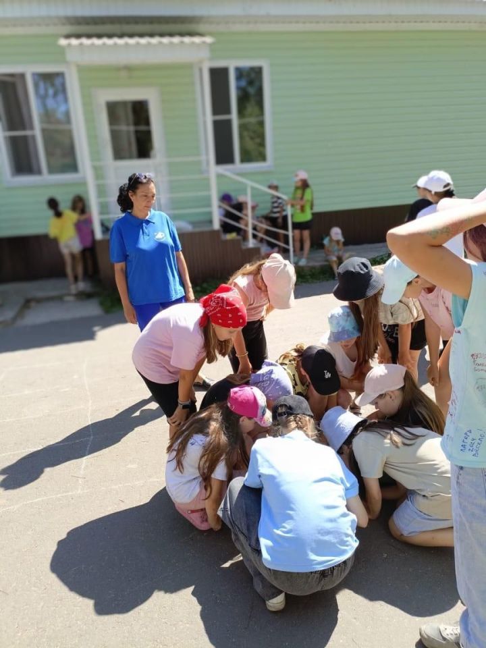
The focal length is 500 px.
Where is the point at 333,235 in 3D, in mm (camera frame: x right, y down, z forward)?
(1542, -1508, 8633)

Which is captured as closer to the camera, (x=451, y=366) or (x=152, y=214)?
(x=451, y=366)

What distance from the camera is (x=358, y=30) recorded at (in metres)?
9.12

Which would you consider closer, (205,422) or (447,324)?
(205,422)

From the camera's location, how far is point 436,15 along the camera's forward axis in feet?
30.2

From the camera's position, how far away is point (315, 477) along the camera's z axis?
2.17m

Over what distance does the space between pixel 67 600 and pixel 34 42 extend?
28.1ft

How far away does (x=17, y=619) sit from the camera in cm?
230

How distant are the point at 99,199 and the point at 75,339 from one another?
3405 millimetres

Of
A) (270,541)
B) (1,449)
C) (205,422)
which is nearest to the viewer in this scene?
(270,541)

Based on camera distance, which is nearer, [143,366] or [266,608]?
[266,608]

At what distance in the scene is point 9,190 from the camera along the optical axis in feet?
28.5

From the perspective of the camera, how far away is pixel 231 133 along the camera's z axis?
938 centimetres

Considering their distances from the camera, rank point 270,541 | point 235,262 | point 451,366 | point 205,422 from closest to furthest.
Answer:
point 451,366 < point 270,541 < point 205,422 < point 235,262

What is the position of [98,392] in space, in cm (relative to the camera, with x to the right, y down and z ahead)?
(-134, 64, 468)

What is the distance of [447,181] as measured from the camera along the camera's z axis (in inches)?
180

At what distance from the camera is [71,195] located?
8922mm

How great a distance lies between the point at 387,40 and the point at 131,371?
26.6 feet

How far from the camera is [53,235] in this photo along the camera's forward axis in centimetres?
841

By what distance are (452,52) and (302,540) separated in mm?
10677

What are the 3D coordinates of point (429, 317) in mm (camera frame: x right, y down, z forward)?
(1209, -42, 3268)

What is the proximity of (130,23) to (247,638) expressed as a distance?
29.0 ft

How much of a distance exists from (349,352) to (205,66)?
6312 mm
